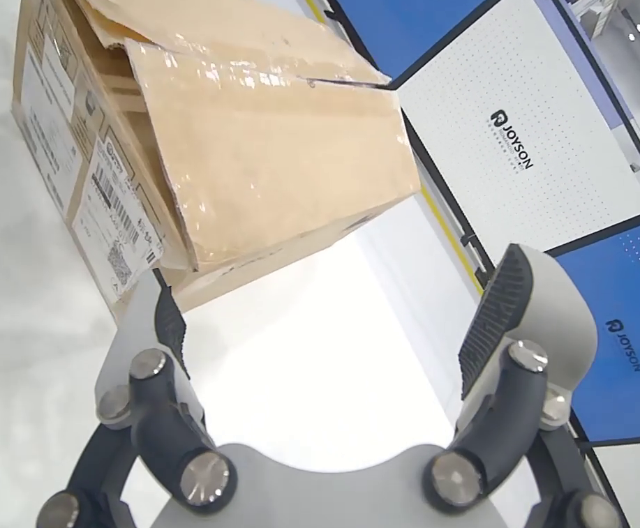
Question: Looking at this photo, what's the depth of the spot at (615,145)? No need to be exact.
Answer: 1.63 metres

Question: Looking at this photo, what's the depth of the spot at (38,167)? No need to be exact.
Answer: 0.30 metres

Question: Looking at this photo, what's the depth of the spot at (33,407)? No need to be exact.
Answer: 0.25 metres

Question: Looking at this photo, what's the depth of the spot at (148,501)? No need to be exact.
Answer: 0.27 metres

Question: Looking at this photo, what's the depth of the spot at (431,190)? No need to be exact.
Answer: 2.34 metres

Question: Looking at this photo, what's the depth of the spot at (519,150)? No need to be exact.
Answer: 1.93 metres

